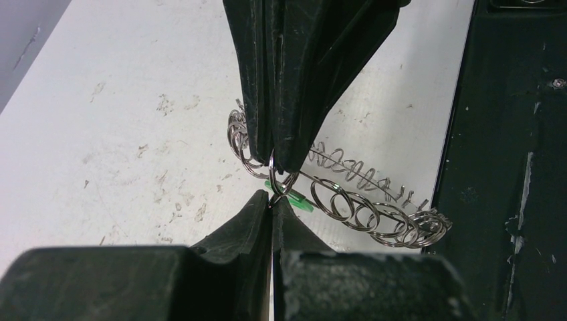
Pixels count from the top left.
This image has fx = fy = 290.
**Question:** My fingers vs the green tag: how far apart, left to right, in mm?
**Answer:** right: 18

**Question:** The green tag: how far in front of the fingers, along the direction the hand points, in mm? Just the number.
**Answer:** 72

